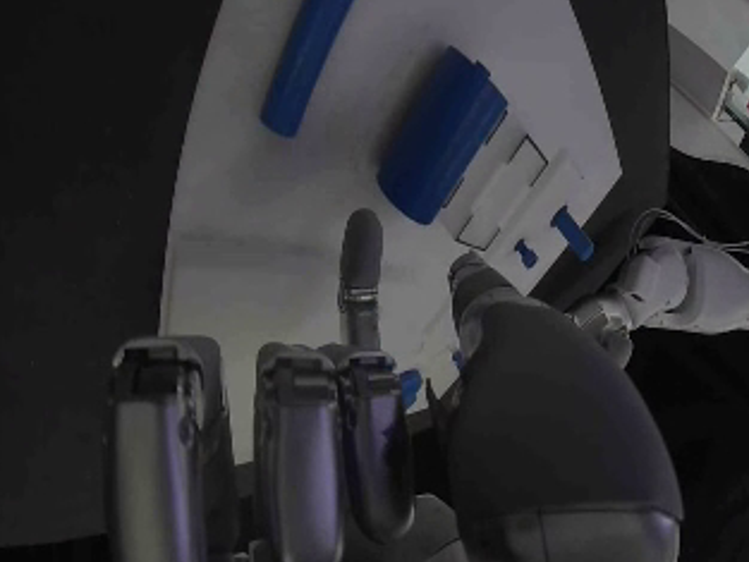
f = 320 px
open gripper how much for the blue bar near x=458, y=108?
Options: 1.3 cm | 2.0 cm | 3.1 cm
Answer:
3.1 cm
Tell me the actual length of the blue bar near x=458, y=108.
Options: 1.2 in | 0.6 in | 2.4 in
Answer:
2.4 in
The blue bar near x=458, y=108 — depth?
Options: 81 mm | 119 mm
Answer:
119 mm
